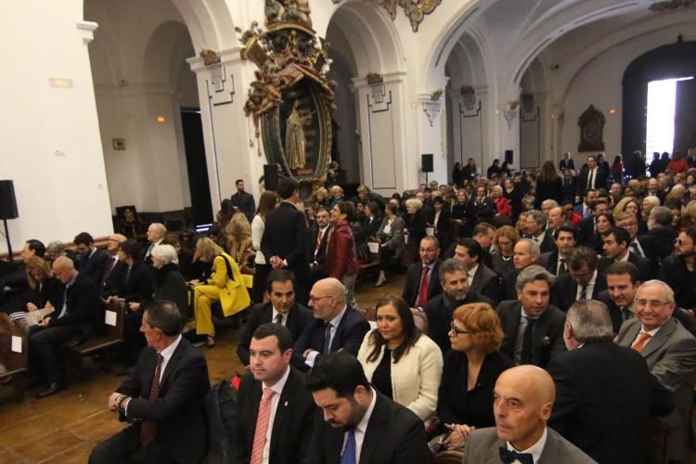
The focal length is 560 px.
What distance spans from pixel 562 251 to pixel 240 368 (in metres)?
2.97

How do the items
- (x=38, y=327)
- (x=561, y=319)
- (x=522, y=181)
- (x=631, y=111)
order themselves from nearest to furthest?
(x=561, y=319)
(x=38, y=327)
(x=522, y=181)
(x=631, y=111)

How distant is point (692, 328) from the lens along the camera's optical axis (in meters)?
3.16

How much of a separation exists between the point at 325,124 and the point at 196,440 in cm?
844

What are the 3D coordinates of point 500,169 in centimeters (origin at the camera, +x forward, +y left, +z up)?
(1521, -410, 165)

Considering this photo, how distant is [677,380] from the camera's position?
2.82 metres

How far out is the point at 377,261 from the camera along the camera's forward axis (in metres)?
7.73

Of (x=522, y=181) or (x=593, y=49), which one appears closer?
(x=522, y=181)

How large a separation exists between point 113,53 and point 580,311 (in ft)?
36.8

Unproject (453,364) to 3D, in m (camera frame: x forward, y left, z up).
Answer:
(2.70, -0.51, -0.65)

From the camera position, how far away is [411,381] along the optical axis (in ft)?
8.79

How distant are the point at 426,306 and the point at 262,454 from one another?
1.60 metres

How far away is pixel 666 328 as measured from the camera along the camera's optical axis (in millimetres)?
2943

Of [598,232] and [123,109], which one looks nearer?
[598,232]

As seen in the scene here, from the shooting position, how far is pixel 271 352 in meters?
2.27

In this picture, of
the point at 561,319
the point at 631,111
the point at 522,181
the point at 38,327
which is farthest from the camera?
the point at 631,111

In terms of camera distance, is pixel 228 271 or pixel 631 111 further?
pixel 631 111

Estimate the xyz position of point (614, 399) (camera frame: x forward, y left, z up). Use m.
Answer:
(2.24, -1.08, -0.68)

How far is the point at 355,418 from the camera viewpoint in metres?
2.01

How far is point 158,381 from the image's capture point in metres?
2.66

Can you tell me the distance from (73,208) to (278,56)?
4331mm

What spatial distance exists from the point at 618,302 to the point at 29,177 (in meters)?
6.29

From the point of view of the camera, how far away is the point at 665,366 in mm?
2827
